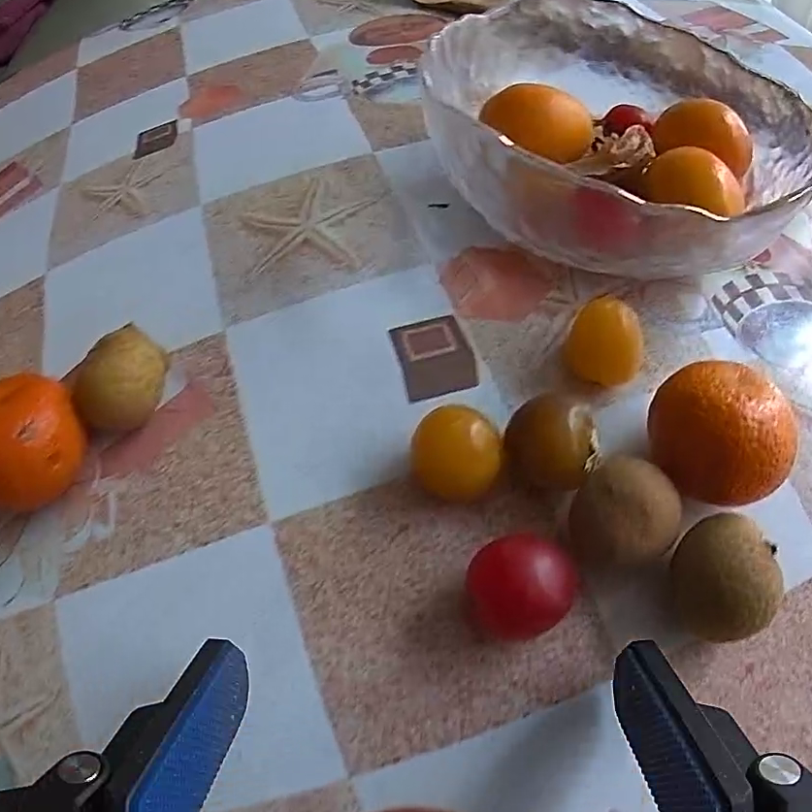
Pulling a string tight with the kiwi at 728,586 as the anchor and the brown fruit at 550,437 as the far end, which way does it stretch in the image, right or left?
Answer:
left
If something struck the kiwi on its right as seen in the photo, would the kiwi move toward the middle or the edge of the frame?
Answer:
the middle
